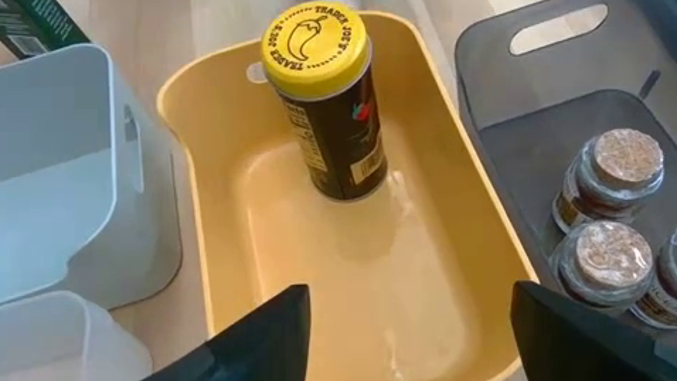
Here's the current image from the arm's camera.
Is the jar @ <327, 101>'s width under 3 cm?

No

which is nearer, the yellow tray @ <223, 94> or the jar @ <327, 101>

The jar

